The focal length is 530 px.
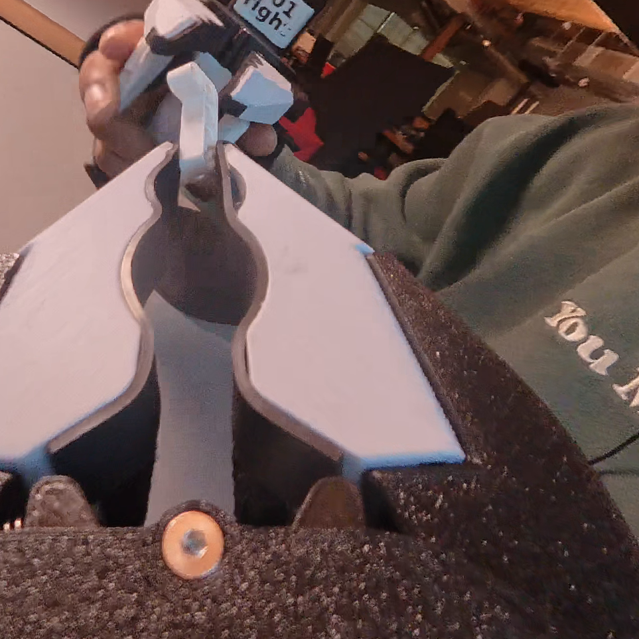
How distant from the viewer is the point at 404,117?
3.670 ft

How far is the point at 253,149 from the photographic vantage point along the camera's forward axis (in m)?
0.267

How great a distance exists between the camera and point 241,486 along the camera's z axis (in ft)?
0.951

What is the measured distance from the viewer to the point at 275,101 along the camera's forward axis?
203 millimetres

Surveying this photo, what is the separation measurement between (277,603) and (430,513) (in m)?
0.021

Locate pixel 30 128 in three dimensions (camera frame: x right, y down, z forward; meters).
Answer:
(-0.243, -0.159, 0.393)

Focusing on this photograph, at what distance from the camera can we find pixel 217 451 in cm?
30.9

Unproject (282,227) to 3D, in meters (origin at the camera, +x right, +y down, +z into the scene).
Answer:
(-0.008, -0.018, 0.103)

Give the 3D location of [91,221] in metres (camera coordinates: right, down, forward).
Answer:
(-0.044, -0.019, 0.096)

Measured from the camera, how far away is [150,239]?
0.316 ft

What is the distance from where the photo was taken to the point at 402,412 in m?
0.077

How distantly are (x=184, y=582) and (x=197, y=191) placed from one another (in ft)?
0.335

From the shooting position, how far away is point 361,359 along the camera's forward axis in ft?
0.270

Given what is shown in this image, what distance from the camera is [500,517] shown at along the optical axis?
0.069m
